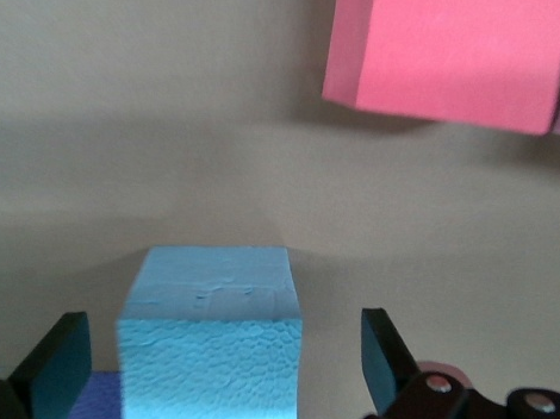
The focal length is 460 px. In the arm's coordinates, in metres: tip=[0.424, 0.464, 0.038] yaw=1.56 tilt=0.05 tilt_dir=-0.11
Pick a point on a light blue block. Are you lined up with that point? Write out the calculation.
Light blue block: at (209, 341)
Where the gripper would land: (226, 318)
Error right in the picture ≈ -0.004 m
Error up in the picture ≈ 0.003 m
Picture right, in the arm's axes = (cos(yaw), sin(yaw)) = (cos(1.56), sin(1.56)) = (0.011, 1.000)
Picture up, in the arm's axes = (-sin(yaw), cos(yaw)) = (-1.000, 0.011)
Move = error right * picture right + error up * picture up = -0.004 * (0.011, 1.000) + 0.003 * (-1.000, 0.011) = (-0.003, -0.004) m
New position = tip + move = (0.424, 0.464) + (-0.003, -0.004) = (0.421, 0.460) m
Length of the move = sqrt((-0.003)^2 + (-0.004)^2) = 0.005 m
Lined up (within 0.02 m)? 0.005 < 0.02, so yes
